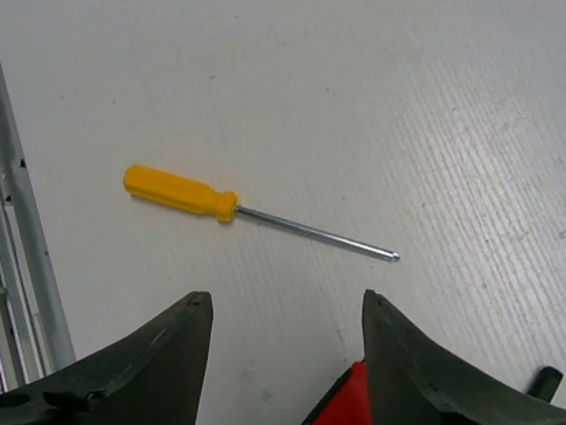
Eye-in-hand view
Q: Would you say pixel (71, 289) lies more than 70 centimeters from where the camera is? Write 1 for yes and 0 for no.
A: 0
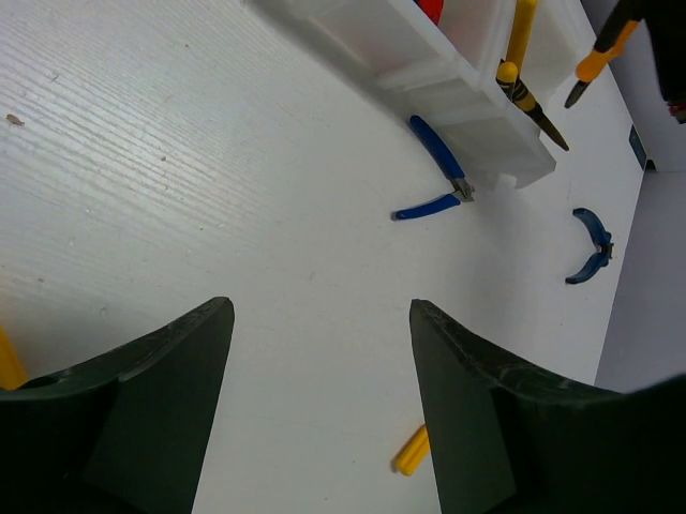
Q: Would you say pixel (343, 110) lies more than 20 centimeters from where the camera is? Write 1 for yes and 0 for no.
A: 1
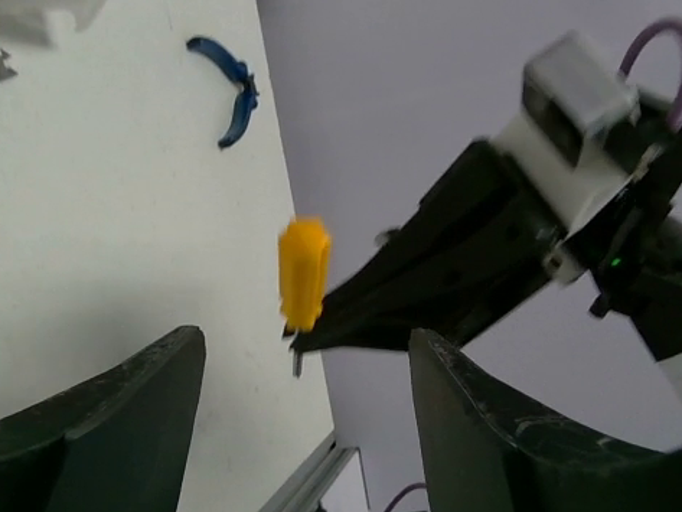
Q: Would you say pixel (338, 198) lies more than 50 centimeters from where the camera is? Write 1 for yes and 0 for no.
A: 1
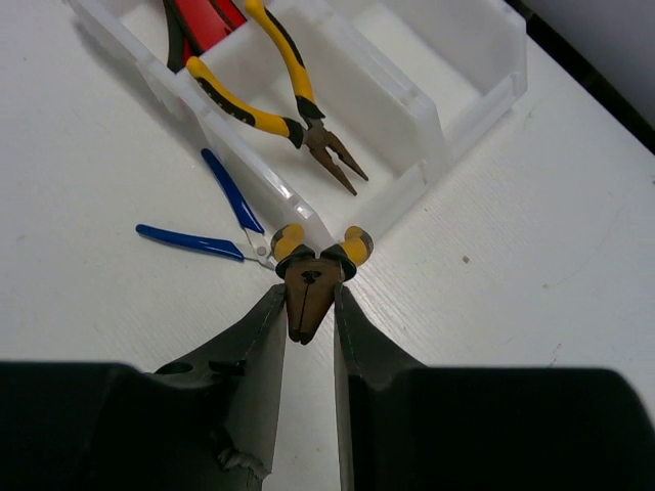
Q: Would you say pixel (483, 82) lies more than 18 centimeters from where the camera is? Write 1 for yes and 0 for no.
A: 1
